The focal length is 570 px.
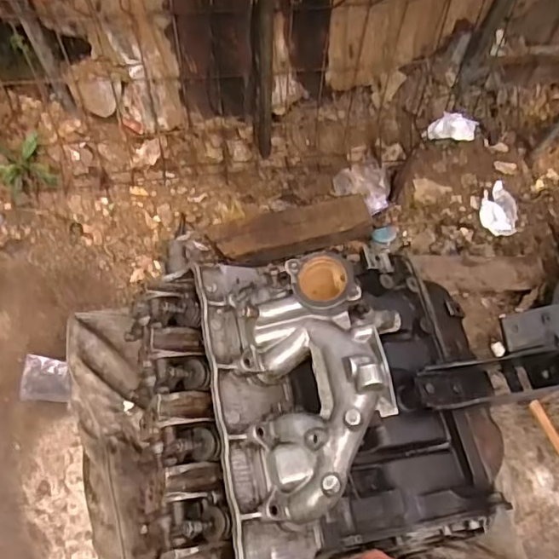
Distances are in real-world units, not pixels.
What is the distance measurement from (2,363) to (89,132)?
2.073 feet

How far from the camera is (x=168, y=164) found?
5.261 ft

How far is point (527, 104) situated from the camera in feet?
5.522

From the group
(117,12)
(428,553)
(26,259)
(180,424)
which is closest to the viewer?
(180,424)

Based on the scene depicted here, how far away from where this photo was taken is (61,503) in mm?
1261

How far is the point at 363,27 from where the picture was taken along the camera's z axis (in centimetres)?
131.6

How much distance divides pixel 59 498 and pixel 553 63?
169.0 centimetres

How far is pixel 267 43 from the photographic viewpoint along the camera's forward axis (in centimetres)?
125.5

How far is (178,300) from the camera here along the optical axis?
62.9 centimetres

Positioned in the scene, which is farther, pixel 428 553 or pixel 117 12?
pixel 117 12

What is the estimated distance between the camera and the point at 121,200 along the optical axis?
1.589 metres

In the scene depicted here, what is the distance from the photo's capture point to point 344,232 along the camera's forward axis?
1.570 metres

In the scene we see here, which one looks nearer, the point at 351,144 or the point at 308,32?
the point at 308,32

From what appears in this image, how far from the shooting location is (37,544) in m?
1.210

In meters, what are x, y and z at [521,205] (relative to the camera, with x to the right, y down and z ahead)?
(0.729, -0.222, 1.711)

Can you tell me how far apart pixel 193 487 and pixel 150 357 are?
0.143 m

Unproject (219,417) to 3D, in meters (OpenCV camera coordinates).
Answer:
(-0.059, 0.135, 0.555)

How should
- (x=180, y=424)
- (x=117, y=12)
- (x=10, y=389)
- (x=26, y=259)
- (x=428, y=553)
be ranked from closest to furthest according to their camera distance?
(x=180, y=424)
(x=428, y=553)
(x=117, y=12)
(x=10, y=389)
(x=26, y=259)

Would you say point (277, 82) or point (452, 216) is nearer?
point (277, 82)

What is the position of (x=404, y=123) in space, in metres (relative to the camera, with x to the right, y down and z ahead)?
(0.355, -0.442, 1.617)

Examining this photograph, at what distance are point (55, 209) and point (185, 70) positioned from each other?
1.742ft

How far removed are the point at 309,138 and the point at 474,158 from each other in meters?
0.494

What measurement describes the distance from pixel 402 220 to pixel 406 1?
0.583 metres
